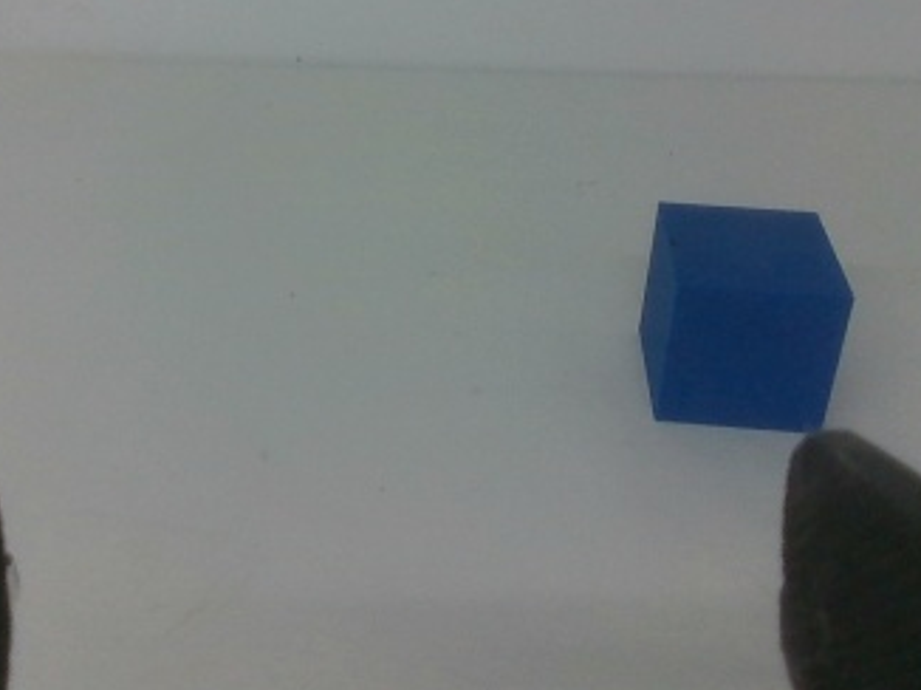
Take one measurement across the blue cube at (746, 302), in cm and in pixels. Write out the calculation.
Actual size ≈ 6.6 cm
Opposite edges: (738, 425), (753, 210)
Apparent size = √((753 - 738)² + (425 - 210)²) = 216 px
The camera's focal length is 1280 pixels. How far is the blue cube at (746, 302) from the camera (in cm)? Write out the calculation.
Depth = focal length × actual size / apparent size = 1280 × 6.6 / 216 = 39.1 cm
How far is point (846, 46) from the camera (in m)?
0.620
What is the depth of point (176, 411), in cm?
39.7
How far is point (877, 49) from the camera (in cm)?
62.1
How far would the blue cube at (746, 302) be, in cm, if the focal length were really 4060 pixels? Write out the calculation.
Depth = focal length × actual size / apparent size = 4060 × 6.6 / 216 = 124.1 cm
